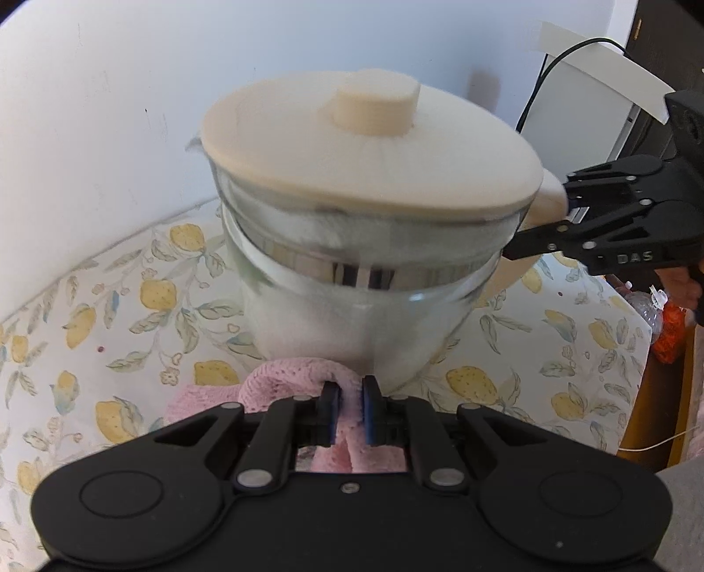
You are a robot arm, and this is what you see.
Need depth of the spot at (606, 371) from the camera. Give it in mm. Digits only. 250
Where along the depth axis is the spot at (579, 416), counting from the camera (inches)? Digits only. 8.7
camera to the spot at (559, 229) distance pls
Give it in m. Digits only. 0.153
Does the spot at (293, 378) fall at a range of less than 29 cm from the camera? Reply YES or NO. YES
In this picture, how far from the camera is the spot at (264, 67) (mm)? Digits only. 281
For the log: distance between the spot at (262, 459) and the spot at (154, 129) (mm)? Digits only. 319
